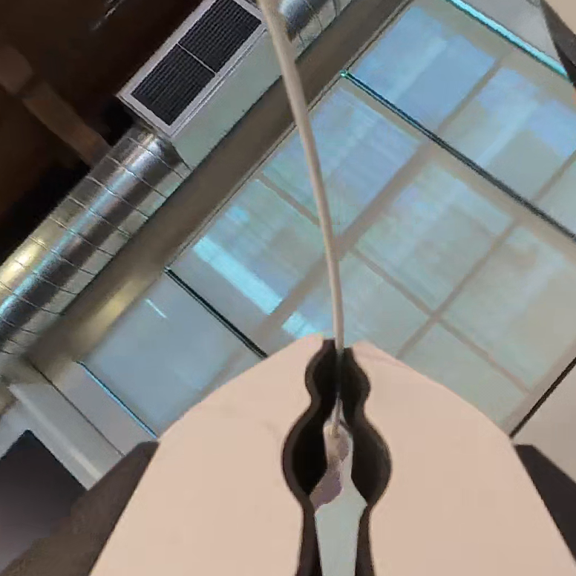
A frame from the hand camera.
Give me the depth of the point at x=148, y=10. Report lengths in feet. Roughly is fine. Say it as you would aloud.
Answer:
eleven feet
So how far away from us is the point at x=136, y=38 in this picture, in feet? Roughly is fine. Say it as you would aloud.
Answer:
eleven feet
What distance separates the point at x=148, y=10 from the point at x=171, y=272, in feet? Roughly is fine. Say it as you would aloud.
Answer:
four feet
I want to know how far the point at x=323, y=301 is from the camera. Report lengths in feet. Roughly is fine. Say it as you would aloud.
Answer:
eleven feet
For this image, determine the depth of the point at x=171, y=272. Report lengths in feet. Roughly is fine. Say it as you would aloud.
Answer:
twelve feet
